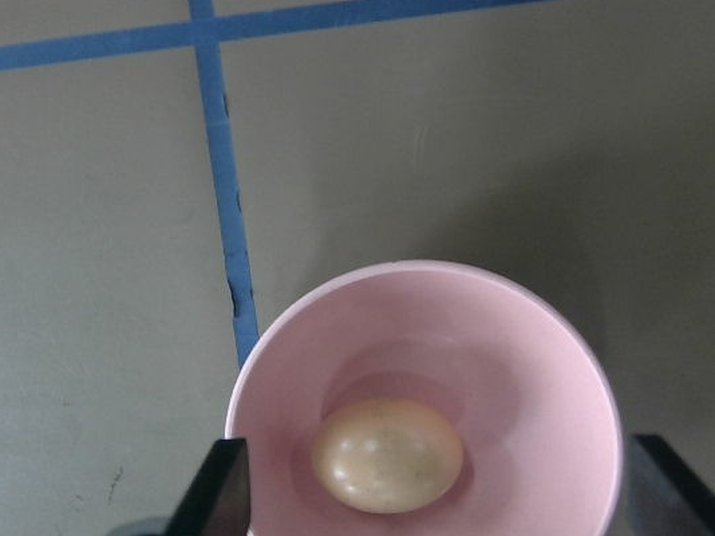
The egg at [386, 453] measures 58 mm across.
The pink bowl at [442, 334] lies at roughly 252 mm from the camera.
